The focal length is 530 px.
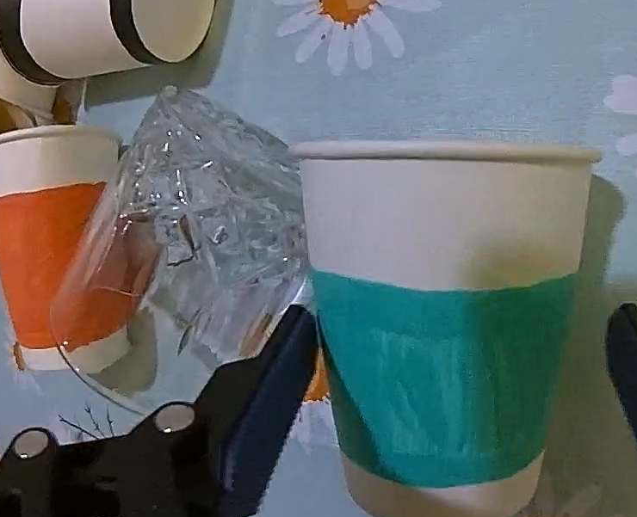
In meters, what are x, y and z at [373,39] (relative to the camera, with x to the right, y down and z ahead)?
(0.017, -0.077, 0.174)

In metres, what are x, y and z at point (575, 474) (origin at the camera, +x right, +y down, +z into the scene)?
(0.077, 0.072, 0.145)

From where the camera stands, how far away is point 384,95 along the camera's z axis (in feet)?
0.566

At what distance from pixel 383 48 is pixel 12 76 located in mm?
182

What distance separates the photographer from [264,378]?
0.099 metres

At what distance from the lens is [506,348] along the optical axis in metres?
0.100

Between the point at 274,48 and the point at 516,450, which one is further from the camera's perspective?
the point at 274,48

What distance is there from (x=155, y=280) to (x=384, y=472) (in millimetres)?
148

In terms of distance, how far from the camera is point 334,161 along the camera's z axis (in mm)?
101

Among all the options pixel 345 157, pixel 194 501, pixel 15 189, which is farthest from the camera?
pixel 15 189

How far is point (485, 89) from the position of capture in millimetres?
155

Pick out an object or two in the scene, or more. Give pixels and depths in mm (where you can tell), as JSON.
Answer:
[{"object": "teal-banded cup", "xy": [444, 328], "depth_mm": 98}, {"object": "clear glass", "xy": [203, 233]}]

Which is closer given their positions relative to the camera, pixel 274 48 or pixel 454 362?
pixel 454 362

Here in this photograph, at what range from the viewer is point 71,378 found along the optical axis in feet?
0.892

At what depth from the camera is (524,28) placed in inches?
5.78

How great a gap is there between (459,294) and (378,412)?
34 mm

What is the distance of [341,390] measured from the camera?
0.119m

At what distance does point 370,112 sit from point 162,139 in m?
0.073
